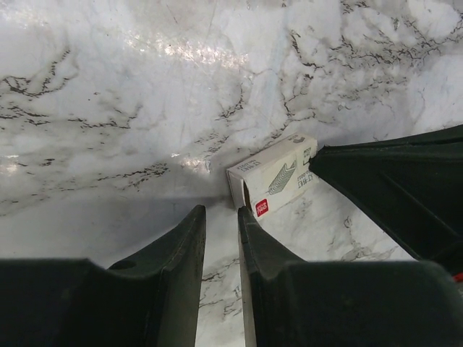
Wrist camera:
Question: If I wanted my jaws lined up with the box near (272, 177), how far would I slide sideways?
[A] 3 cm right
[B] 3 cm left
Answer: [A]

Question: the depth at the box near (272, 177)?
[A] 25 cm
[B] 15 cm
Answer: [B]

